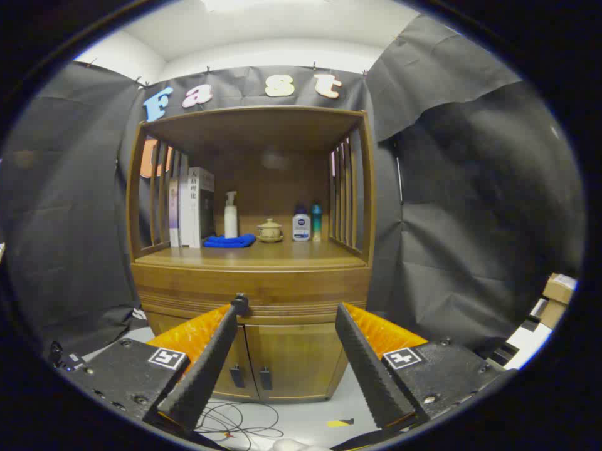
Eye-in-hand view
- Which one is closer to the lens, the small lidded pot at (269,230) or the counter at (284,255), in this image?
= counter
- Kindly provide the distance between the white pump bottle at (231,216) and the small lidded pot at (269,230). (Unit: inches) Digits only.
= 5.8
- the folded blue cloth at (229,240) further from lens than the white pump bottle at (231,216)
= No
